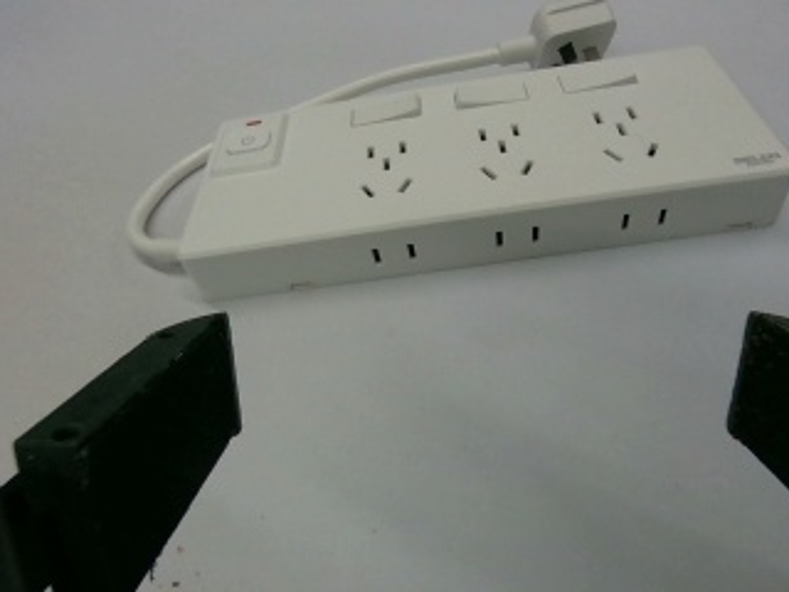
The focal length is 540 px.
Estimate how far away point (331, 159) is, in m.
0.209
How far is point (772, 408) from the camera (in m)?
0.084
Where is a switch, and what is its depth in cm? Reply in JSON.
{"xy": [247, 139], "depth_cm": 22.3}
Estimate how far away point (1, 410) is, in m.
0.186
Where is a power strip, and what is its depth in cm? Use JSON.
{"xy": [491, 161], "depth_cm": 19.5}
